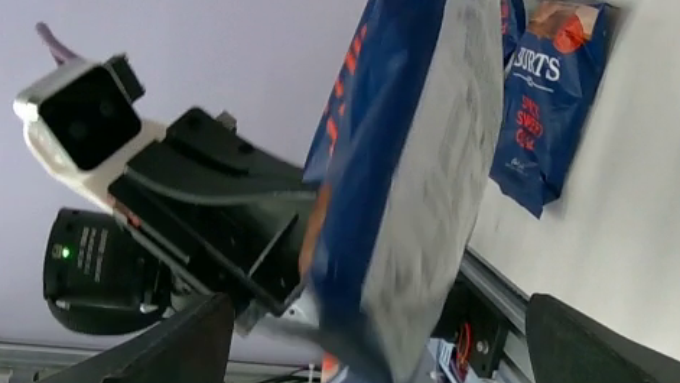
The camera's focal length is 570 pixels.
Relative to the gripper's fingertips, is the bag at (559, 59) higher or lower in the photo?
Higher
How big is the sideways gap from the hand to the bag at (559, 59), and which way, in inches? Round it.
Right: 6 in
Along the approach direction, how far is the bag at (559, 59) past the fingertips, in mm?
313 mm
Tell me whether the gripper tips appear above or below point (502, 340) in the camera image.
Above
